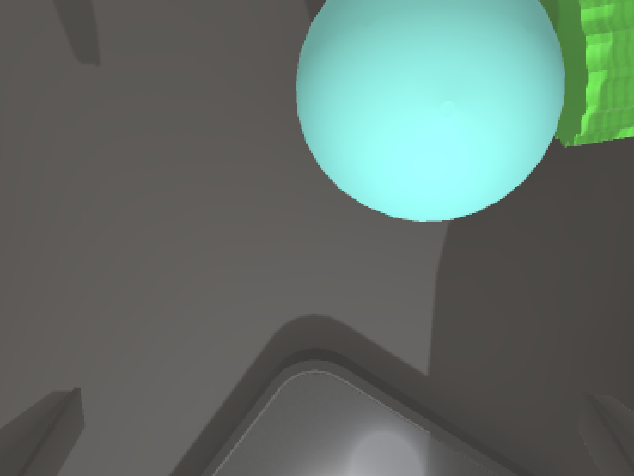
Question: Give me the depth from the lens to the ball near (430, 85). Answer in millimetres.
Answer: 91 mm

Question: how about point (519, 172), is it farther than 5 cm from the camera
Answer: Yes

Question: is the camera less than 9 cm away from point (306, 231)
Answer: No

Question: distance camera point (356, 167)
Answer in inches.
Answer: 4.0 in

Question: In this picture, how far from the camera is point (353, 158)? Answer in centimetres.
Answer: 10.0 cm

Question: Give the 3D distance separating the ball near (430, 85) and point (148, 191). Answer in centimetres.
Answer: 6.5 cm

